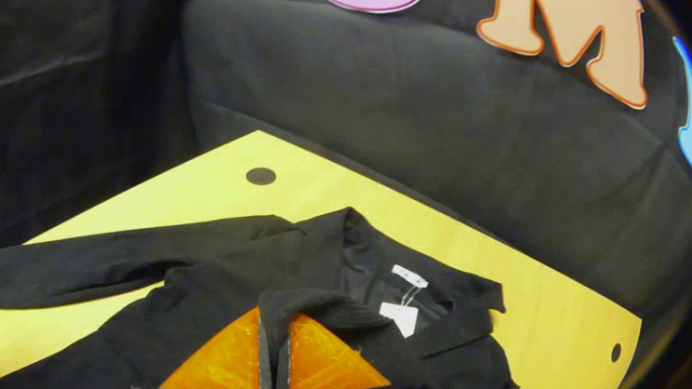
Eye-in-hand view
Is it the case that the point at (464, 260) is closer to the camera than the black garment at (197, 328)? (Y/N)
N
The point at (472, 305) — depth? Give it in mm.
328
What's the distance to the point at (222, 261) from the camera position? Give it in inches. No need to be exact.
12
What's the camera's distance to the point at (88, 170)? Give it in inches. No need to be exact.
25
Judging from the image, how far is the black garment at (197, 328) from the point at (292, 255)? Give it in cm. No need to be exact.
14
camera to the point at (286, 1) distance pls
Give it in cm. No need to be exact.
54
